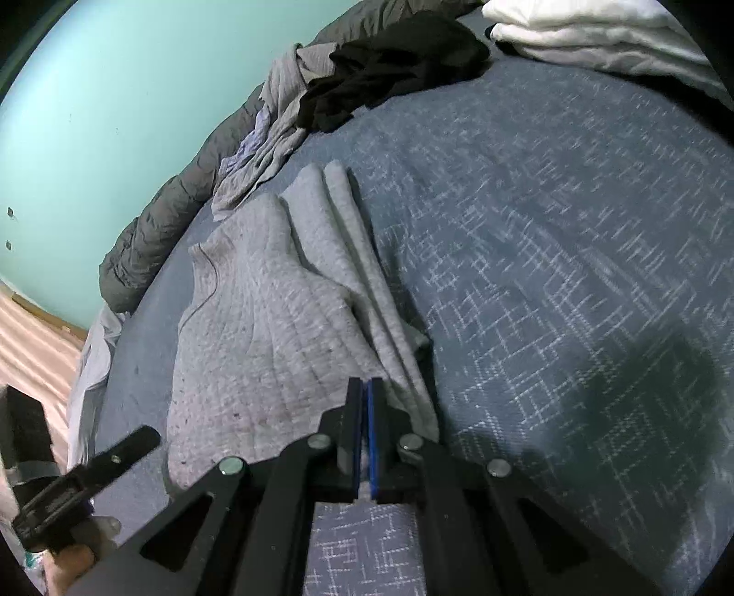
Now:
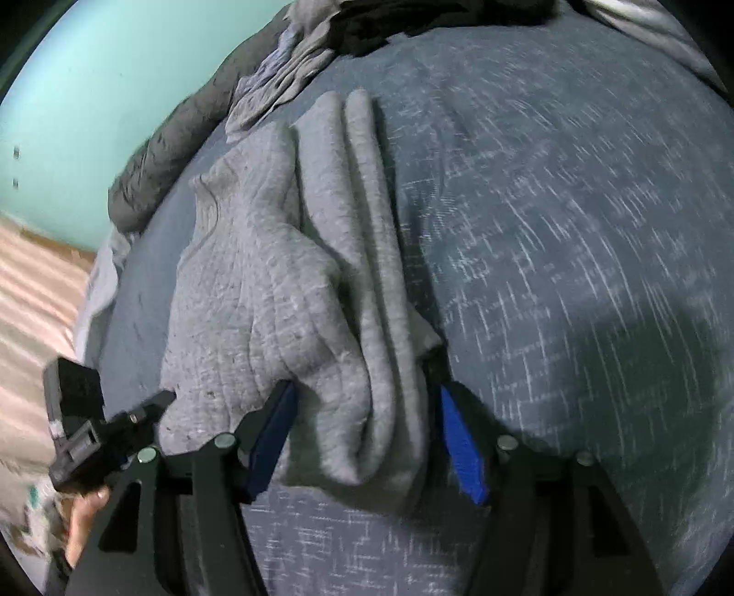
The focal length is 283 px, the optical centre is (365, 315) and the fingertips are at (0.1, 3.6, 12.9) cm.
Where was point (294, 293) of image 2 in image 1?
[317, 317]
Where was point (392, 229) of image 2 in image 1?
[377, 264]
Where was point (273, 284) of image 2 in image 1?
[293, 314]
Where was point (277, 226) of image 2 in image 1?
[291, 269]
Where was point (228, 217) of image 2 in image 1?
[229, 279]
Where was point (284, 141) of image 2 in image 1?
[278, 208]
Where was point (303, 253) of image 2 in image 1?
[319, 285]
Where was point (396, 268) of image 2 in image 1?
[385, 291]
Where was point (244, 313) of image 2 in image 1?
[261, 345]
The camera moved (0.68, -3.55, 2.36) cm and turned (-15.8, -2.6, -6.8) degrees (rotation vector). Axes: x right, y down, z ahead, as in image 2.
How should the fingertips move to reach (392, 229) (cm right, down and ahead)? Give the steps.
In image 1: (377, 264)
Lens distortion: small
Corrected for the turn = (377, 264) rotated by (15.8, 2.6, 6.8) degrees = (403, 180)
Disparity in y = 180 - 229 = -49 px
Pixels from centre = 180 - 315 = -135 px
Depth = (focal length × move down - pixels from centre × move ahead) / disparity = (283 × (-3.55) - (-135) × 2.36) / (-49) = (-1004.65 - (-318.6)) / (-49) = -686.05 / (-49) = 14.0 cm
Right of the camera ≈ 1.4 cm
Down from the camera ≈ -4.4 cm
From the fingertips = (right, down, depth) - fingertips = (1.4, -4.4, 14.0) - (0.1, 3.6, 12.9) = (1.3, -8.0, 1.1) cm
Between the fingers? no
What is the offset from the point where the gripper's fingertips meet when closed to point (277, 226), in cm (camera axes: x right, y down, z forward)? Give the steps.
In image 1: (291, 269)
Lens distortion: too large to triangulate
Estimated depth ≈ 14.0 cm
Right of the camera ≈ -4.7 cm
Down from the camera ≈ -4.7 cm
From the fingertips = (right, down, depth) - fingertips = (-4.7, -4.7, 14.0) - (0.1, 3.6, 12.9) = (-4.8, -8.3, 1.1) cm
Between the fingers? no
